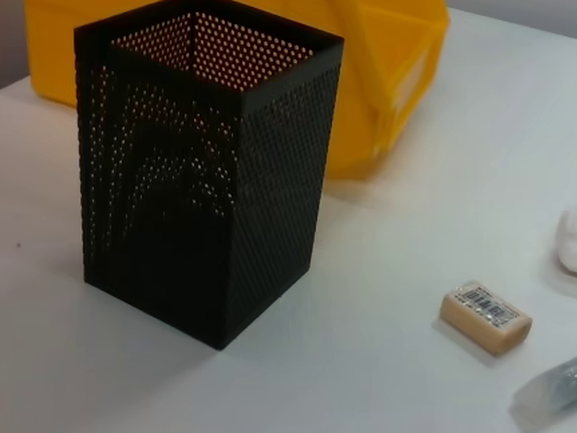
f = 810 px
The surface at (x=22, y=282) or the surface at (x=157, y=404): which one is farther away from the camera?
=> the surface at (x=22, y=282)
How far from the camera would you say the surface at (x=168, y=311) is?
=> 0.324 m
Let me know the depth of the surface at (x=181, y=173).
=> 0.287 m
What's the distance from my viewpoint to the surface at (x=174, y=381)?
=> 0.303 m
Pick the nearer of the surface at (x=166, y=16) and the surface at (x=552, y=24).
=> the surface at (x=166, y=16)
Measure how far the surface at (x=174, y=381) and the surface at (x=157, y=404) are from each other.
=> 0.013 m
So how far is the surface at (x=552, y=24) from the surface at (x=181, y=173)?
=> 0.546 m
